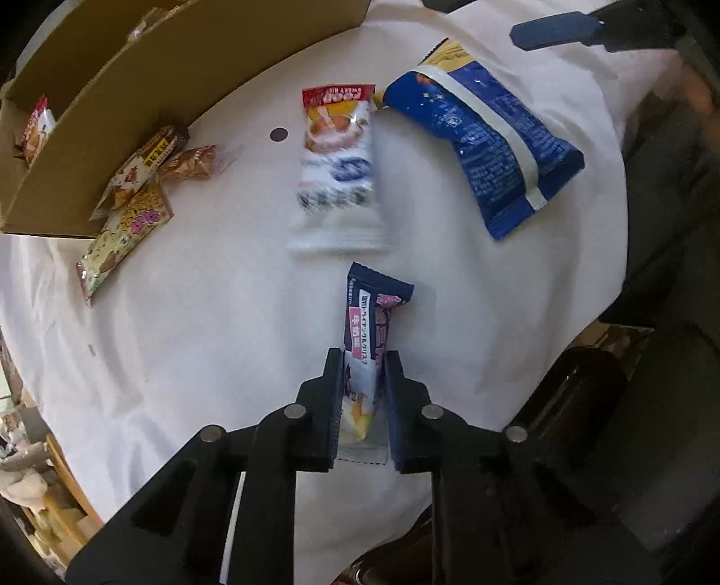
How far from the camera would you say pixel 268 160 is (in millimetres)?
134

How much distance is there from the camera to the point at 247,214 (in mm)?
132

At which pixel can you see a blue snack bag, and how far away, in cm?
[484, 144], 9.9 cm

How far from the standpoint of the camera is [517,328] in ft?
0.408

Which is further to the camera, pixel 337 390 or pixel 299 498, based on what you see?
pixel 299 498

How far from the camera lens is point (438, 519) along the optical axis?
0.138 feet

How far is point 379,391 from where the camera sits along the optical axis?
112 millimetres

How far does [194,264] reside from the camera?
0.131 metres

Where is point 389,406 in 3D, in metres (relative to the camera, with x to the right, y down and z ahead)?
(0.009, 0.039, 0.087)

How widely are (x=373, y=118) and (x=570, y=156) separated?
10.8 cm

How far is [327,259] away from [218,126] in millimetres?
115

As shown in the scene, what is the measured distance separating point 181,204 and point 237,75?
0.304 ft

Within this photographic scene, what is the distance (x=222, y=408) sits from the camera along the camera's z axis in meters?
0.124

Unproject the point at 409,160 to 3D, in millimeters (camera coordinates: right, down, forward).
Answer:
(25, -66, 131)

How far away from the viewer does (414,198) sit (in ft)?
0.420

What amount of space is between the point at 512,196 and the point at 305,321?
0.113 metres

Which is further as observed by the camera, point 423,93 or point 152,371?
point 152,371

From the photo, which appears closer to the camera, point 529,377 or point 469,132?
point 469,132
